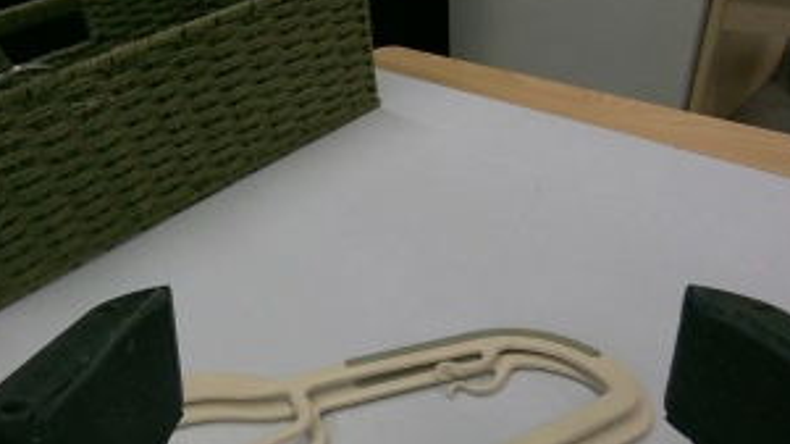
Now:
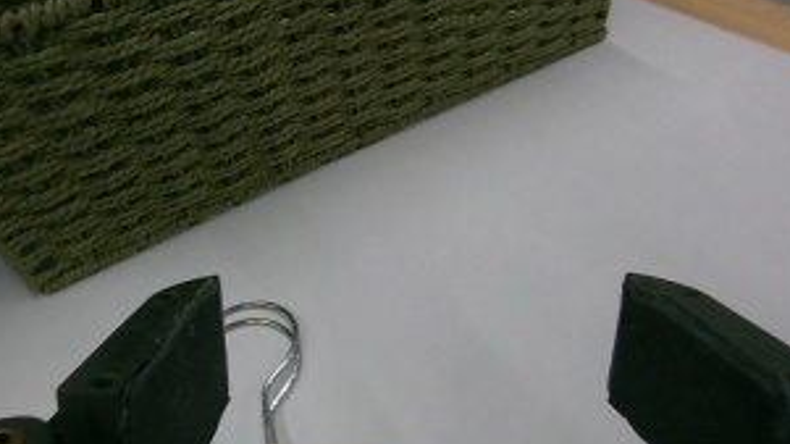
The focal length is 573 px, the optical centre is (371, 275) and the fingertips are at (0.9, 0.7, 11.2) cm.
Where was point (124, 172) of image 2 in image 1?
[14, 227]
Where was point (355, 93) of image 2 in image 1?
[189, 158]
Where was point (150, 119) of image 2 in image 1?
[31, 187]
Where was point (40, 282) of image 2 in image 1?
out of view
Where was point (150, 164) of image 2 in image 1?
[34, 220]
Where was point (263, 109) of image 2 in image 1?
[118, 174]
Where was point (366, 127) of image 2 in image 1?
[203, 183]
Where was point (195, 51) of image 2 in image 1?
[60, 136]
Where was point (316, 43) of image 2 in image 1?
[151, 125]
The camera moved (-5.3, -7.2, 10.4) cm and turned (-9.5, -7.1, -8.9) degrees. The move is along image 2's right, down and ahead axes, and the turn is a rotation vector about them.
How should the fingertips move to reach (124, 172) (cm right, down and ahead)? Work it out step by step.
Match in image 1: (14, 227)
Lens distortion: small
Without the rotation = (14, 227) rotated by (9.5, 7.1, 8.9) degrees = (114, 87)
Disparity in y = 87 - 172 = -85 px
Pixels from centre = 87 - 275 = -188 px
Depth = (focal length * move down - pixels from centre * move ahead) / disparity = (573 * (-7.2) - (-188) * 10.4) / (-85) = (-4125.6 - (-1955.2)) / (-85) = -2170.4 / (-85) = 25.5 cm
Right of the camera = (x - centre x) * depth / focal length = (124 - 371) * 25.5 / 573 = -11.0 cm
Down from the camera = (y - centre y) * depth / focal length = (172 - 275) * 25.5 / 573 = -4.6 cm
From the fingertips = (right, down, depth) - fingertips = (-11.0, -4.6, 25.5) - (0.9, 0.7, 11.2) = (-11.9, -5.3, 14.3) cm
Would closing now pinch that exact spot? no
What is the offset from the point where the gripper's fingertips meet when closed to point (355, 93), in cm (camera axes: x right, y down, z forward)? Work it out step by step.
Match in image 1: (189, 158)
Lens distortion: small
Without the rotation = (189, 158) rotated by (9.5, 7.1, 8.9) degrees = (285, 38)
Disparity in x = 285 - 355 = -70 px
Pixels from centre = 285 - 371 = -86 px
Depth = (focal length * move right - pixels from centre * move ahead) / disparity = (573 * (-5.3) - (-86) * 10.4) / (-70) = (-3036.9 - (-894.4)) / (-70) = -2142.5 / (-70) = 30.6 cm
Right of the camera = (x - centre x) * depth / focal length = (355 - 371) * 30.6 / 573 = -0.9 cm
Down from the camera = (y - centre y) * depth / focal length = (93 - 275) * 30.6 / 573 = -9.7 cm
From the fingertips = (right, down, depth) - fingertips = (-0.9, -9.7, 30.6) - (0.9, 0.7, 11.2) = (-1.8, -10.4, 19.4) cm
Would closing now pinch that exact spot? no
